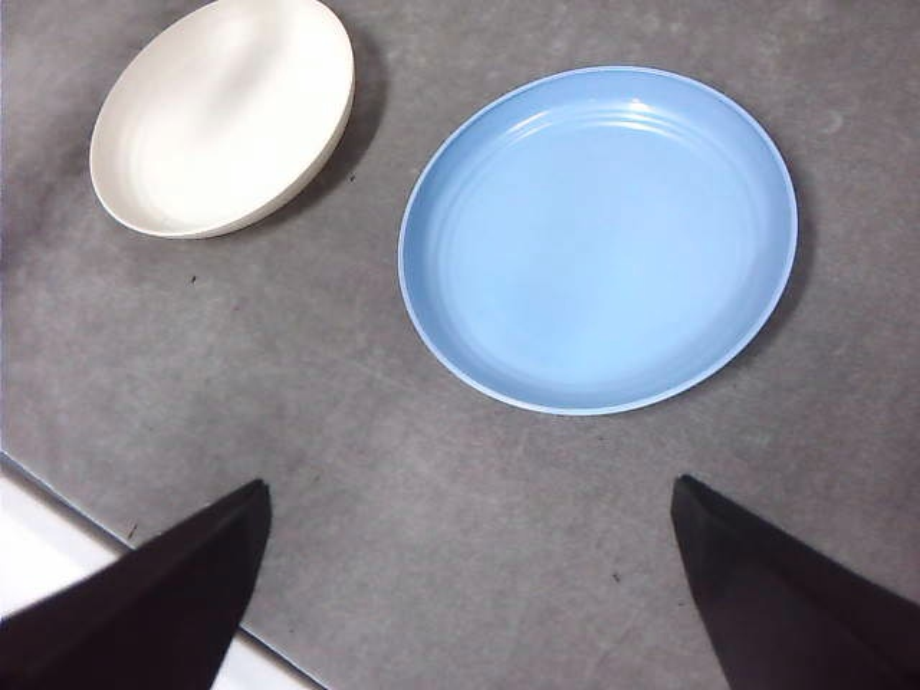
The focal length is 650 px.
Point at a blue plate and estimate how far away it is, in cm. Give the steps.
Pixel: (597, 237)
Opposite edges: (406, 305), (789, 177)
Span in the image = sqrt((789 - 406)^2 + (305 - 177)^2) = 404 px
Physical span ≈ 19.8 cm
Distance = focal length * physical span / span in the image = 650 * 19.8 / 404 = 31.9 cm
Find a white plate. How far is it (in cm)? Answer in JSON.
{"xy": [223, 115], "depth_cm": 46.4}
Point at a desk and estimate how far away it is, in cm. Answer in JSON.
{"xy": [433, 488], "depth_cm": 32.9}
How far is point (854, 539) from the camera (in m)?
0.27
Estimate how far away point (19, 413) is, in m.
0.42
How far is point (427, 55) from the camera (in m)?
0.44
